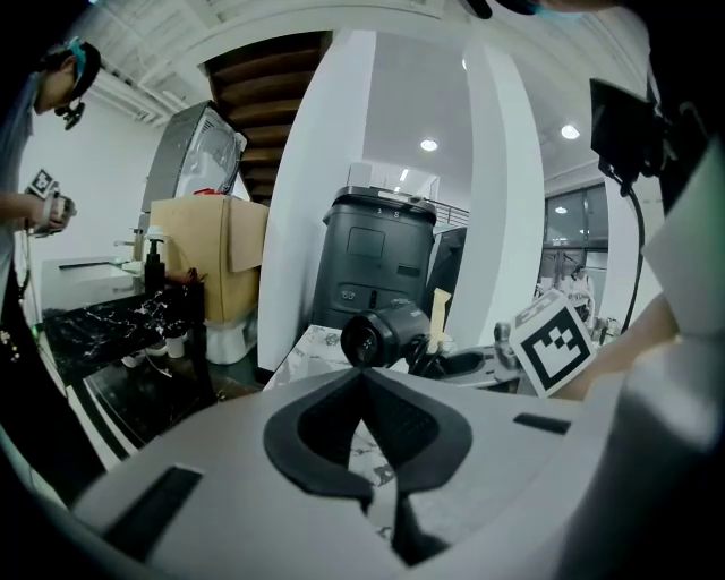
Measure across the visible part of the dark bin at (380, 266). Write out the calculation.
Physical size ≈ 52.1 cm
Edges: (322, 253), (429, 266)
Size in pixels = √((429 − 322)² + (266 − 253)²) = 108 px
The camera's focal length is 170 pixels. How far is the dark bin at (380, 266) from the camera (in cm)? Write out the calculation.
Depth = focal length × physical size ÷ size in pixels = 170 × 52.1 ÷ 108 = 82.0 cm
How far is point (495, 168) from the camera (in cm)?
45.7
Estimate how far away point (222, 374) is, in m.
0.758
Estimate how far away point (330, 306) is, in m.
0.796
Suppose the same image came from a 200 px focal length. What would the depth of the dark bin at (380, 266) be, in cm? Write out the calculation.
Depth = focal length × physical size ÷ size in pixels = 200 × 52.1 ÷ 108 = 96.5 cm
